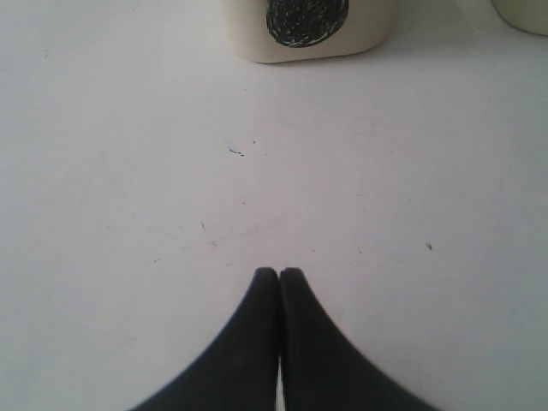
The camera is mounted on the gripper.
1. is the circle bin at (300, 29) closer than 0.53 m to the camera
Yes
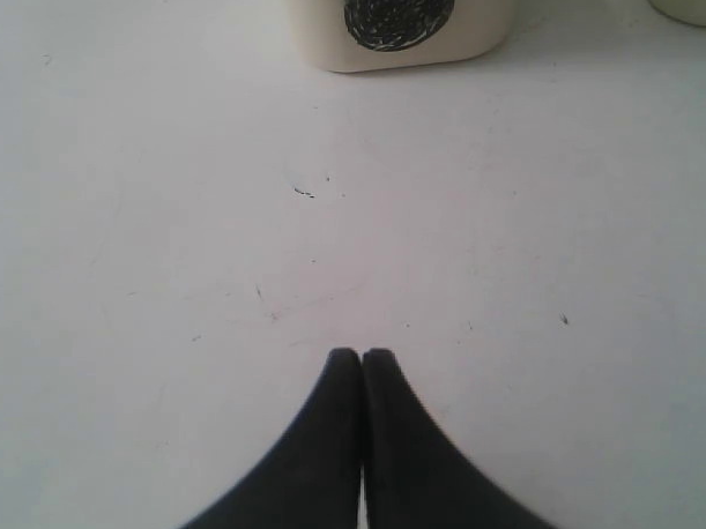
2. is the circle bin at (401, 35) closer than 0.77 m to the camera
Yes
